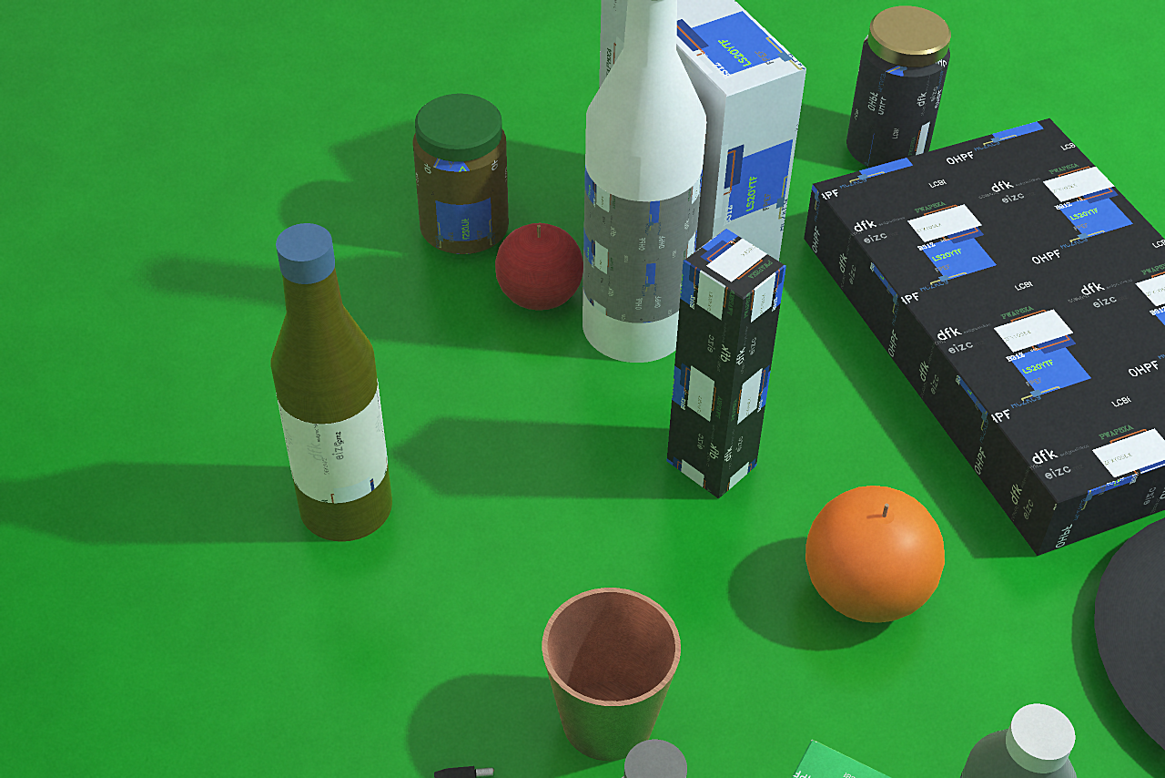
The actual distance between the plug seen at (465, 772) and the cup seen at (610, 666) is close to 10.5 centimeters.
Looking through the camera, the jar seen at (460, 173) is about 112.7 centimeters away.
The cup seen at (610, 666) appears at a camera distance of 93.8 centimeters.
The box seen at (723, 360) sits 95.2 centimeters from the camera.
